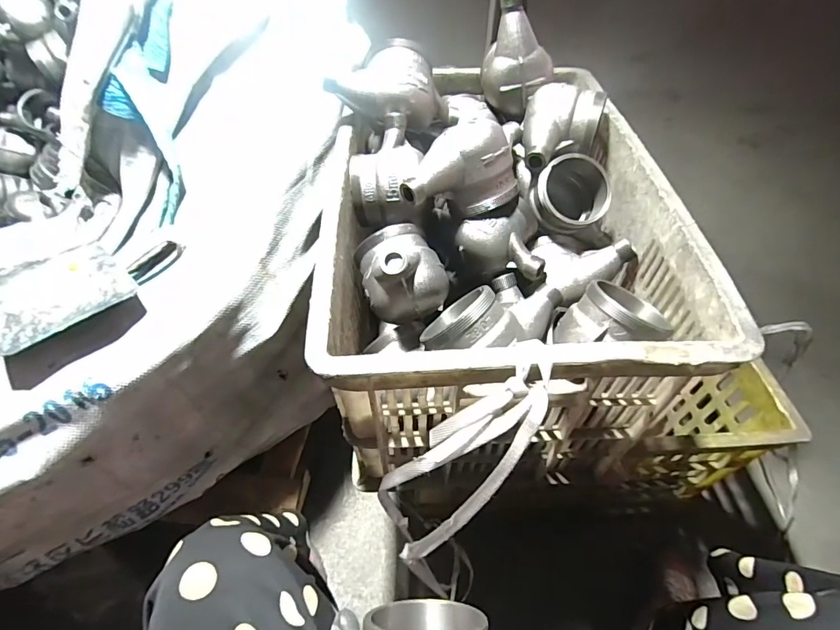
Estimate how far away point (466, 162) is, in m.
0.41
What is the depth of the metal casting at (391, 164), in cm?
47.5
